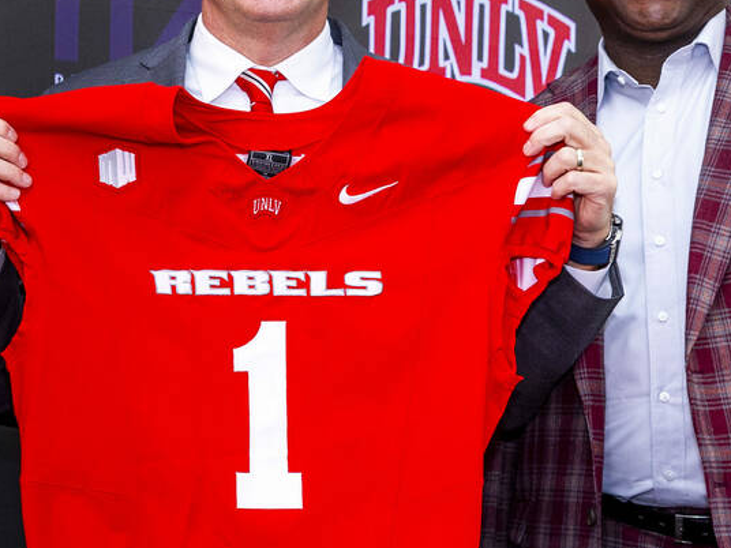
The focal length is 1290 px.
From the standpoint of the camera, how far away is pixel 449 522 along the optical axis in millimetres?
1578

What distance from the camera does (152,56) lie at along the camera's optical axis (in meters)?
1.79

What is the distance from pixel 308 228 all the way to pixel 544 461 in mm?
571

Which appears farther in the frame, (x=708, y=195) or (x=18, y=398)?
(x=708, y=195)

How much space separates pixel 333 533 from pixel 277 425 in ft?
0.48

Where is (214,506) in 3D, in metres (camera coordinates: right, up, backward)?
(-0.18, -0.28, -1.54)

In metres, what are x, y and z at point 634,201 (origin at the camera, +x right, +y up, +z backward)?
(0.40, 0.11, -1.96)

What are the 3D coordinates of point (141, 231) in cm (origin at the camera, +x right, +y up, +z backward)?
(-28, 5, -162)

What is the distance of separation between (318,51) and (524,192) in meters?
0.35

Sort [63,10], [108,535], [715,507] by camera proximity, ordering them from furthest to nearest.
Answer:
[63,10], [715,507], [108,535]

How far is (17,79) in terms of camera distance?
2.90 m

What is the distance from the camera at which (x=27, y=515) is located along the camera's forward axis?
1.55 meters

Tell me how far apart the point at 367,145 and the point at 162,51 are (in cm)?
35

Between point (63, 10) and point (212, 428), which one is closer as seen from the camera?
point (212, 428)

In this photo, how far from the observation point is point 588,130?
1659 mm

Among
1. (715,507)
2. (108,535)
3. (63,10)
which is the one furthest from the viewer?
(63,10)

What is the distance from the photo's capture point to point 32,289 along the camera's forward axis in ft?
5.17

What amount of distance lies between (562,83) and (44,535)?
113 cm

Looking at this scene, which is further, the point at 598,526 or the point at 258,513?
the point at 598,526

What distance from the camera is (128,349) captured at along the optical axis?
5.15 feet

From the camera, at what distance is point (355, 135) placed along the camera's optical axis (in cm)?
166

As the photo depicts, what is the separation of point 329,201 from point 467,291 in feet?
0.69

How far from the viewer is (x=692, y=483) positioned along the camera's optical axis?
1.88m
